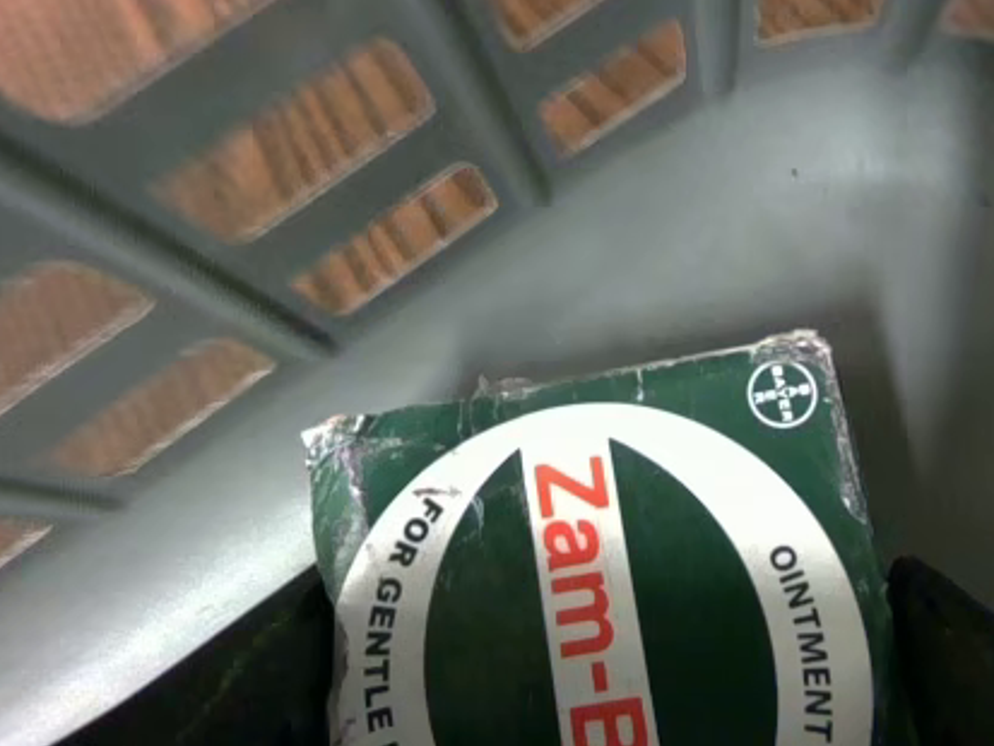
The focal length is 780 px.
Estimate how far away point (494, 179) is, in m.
0.098
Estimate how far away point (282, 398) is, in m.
0.109
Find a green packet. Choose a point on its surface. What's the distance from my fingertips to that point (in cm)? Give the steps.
Where the fingertips would meet: at (597, 609), depth ≈ 9.5 cm
Green packet: at (595, 557), depth ≈ 7.5 cm
Ahead = object depth − fingertip depth = 7.5 − 9.5 = -2.0 cm
Right of the fingertips ≈ 0.0 cm
Down from the fingertips ≈ -1.2 cm
Total distance = √(ahead² + right² + down²) = √((-2.0)² + 0.0² + (-1.2)²) = 2.3 cm
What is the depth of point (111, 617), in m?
0.111
